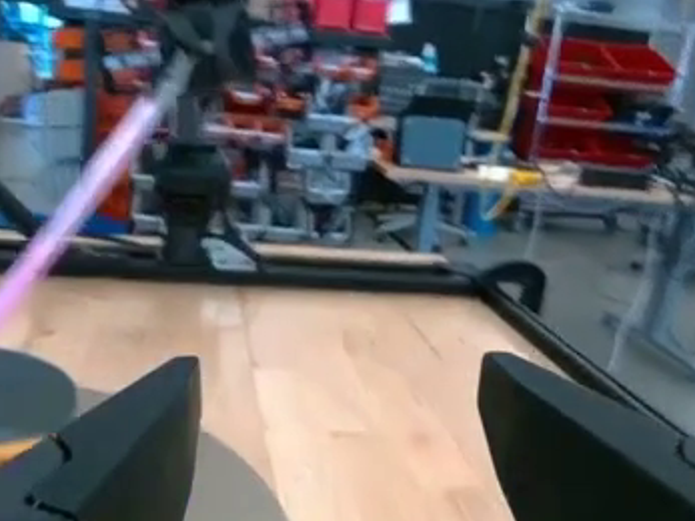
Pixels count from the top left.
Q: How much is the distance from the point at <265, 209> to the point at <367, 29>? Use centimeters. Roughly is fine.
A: 80 centimeters.
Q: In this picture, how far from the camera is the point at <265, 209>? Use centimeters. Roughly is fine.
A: 265 centimeters.
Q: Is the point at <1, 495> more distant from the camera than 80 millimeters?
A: No.
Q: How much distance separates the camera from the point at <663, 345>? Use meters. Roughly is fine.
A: 3.34 meters.
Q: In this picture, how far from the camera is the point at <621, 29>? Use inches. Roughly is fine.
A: 221 inches.
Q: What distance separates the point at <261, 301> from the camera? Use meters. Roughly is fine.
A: 0.74 meters.
